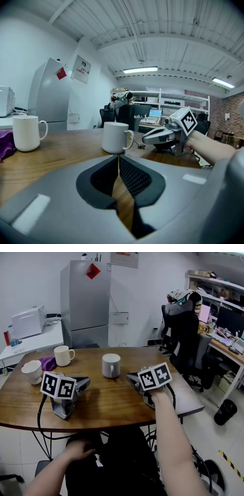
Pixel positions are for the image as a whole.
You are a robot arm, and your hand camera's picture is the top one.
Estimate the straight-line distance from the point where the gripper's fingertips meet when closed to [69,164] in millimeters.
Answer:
145

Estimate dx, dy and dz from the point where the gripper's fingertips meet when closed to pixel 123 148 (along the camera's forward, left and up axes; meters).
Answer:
(0.120, 0.005, -0.035)

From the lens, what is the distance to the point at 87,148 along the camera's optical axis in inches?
9.08

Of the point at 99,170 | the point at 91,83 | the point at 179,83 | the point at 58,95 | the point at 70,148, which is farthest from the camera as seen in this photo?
the point at 179,83

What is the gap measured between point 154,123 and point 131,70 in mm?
1869

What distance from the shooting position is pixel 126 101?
114.0cm

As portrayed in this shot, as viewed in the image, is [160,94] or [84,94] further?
[160,94]

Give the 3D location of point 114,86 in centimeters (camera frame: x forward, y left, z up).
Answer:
(299.7, 35.2, 160.6)

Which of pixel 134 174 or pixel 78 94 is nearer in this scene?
pixel 134 174

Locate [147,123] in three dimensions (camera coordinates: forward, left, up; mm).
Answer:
(1274, -467, -31)

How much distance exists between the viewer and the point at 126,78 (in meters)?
3.116

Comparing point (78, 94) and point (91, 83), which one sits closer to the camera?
point (78, 94)

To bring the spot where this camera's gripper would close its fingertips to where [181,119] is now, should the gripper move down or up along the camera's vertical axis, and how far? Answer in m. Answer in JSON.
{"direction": "up", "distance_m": 0.060}

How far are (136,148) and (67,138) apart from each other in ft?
1.029

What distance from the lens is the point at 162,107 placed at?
2.610 m

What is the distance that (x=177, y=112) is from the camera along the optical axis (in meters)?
0.214

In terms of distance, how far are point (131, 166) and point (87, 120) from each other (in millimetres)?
2011

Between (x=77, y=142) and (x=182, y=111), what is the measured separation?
40.0 centimetres

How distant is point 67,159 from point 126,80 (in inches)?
145.02

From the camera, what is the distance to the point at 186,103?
2337mm

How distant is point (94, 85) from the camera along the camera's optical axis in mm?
1831

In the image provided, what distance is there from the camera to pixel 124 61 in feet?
6.961

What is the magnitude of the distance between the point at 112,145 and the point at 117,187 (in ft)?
0.418

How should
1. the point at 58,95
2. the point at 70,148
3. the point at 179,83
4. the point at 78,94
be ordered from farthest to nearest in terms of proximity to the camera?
the point at 179,83, the point at 78,94, the point at 58,95, the point at 70,148

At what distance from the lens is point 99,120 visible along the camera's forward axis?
2.311 meters

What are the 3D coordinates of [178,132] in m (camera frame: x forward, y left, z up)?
(0.183, -0.168, -0.033)

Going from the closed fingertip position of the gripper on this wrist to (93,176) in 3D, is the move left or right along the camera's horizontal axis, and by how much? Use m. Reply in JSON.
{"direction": "left", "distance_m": 0.032}
